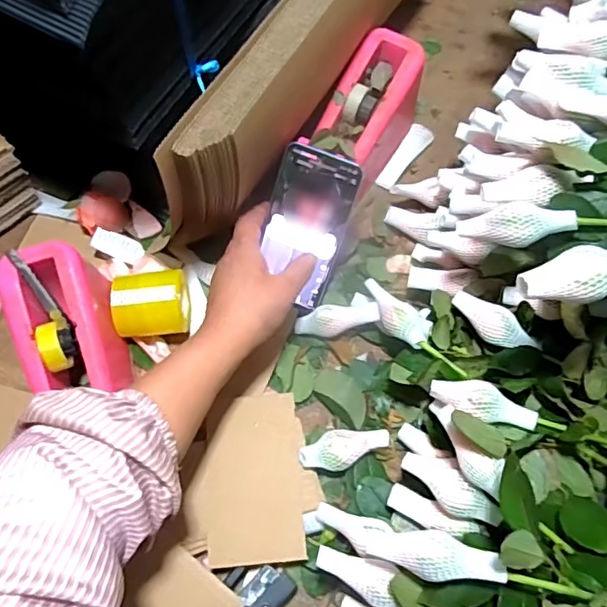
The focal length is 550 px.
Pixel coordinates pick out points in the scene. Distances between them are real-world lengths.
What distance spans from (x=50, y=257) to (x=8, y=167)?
5.22 inches

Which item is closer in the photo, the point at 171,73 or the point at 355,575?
the point at 355,575

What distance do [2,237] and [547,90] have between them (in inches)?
20.86

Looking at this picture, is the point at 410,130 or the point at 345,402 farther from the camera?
the point at 410,130

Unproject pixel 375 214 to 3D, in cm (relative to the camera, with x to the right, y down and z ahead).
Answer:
(7.9, -9.7, 60.3)

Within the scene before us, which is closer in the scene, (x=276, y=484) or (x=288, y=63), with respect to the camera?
(x=288, y=63)

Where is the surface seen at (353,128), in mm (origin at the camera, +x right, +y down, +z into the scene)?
(51, -176, 557)

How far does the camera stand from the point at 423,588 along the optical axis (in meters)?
0.376

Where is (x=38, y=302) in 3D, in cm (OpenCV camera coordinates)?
(-22.0, -0.1, 46.2)

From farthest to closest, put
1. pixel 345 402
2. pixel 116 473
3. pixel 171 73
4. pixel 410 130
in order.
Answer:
pixel 410 130 → pixel 345 402 → pixel 171 73 → pixel 116 473

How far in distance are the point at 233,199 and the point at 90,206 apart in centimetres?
18.7

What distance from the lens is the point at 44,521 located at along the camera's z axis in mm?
299

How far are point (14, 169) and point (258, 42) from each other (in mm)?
274

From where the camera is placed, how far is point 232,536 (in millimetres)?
457

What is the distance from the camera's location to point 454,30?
27.86 inches

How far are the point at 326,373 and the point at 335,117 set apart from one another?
255 millimetres

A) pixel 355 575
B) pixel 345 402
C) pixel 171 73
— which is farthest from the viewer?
pixel 345 402

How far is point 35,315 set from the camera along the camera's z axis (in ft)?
1.502

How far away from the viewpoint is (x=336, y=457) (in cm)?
46.9

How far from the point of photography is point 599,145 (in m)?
0.423

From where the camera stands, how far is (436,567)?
34.7 cm

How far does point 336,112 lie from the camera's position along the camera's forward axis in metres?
0.557

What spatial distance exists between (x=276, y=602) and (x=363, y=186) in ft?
1.323
